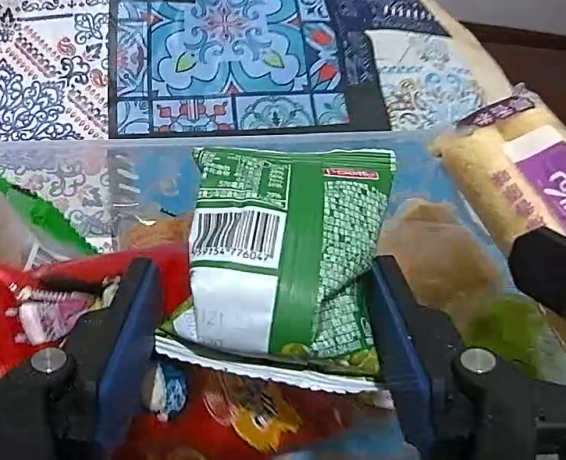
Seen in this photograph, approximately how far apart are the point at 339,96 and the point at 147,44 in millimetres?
165

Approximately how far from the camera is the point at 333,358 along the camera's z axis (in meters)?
0.106

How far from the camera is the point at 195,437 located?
122 mm

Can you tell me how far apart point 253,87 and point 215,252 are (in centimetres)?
29.8

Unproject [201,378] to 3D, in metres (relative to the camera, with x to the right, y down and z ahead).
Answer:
(-0.023, 0.043, 0.130)

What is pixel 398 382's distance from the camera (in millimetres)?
90

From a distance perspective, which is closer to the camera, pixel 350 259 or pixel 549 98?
pixel 350 259

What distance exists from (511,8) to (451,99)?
1497 mm

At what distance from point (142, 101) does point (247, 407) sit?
27.7cm

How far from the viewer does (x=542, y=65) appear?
1.632m

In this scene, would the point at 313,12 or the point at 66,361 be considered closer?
the point at 66,361

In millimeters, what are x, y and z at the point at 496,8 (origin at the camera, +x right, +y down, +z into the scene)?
(812, -789, 1521)

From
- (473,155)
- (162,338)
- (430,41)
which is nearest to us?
(162,338)

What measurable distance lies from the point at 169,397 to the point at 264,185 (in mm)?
60

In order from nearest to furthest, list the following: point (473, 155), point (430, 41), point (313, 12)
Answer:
1. point (473, 155)
2. point (313, 12)
3. point (430, 41)

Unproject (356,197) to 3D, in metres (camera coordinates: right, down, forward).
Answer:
(0.019, -0.008, 0.120)

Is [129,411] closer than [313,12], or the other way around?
[129,411]

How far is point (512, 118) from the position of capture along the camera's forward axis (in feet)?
0.446

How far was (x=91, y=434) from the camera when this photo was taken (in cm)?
6.8

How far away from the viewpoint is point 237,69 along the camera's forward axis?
37.3cm

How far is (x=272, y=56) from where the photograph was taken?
1.250 ft

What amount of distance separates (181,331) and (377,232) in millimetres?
53

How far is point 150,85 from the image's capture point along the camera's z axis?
1.159 ft
